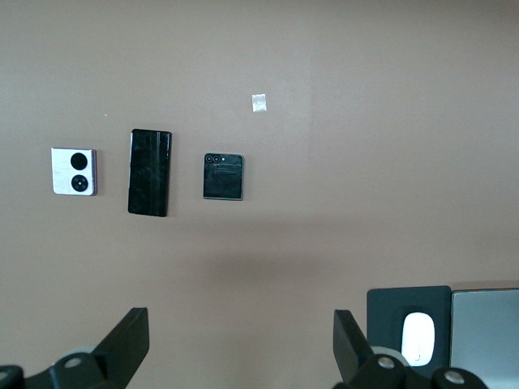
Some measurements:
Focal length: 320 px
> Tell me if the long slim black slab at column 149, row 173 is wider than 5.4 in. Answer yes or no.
no
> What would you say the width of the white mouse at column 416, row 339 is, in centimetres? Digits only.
6.1
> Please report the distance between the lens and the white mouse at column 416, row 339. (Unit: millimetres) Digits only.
598
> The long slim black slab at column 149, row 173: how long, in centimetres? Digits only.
15.5
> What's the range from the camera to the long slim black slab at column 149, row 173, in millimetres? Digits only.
573
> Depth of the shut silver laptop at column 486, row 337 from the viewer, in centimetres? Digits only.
59.7
